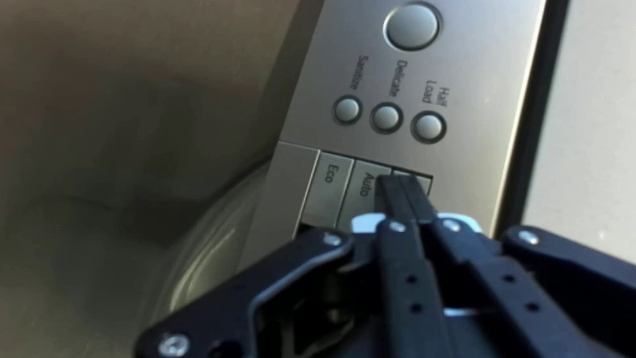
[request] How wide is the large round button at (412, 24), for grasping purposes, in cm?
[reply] 2.2
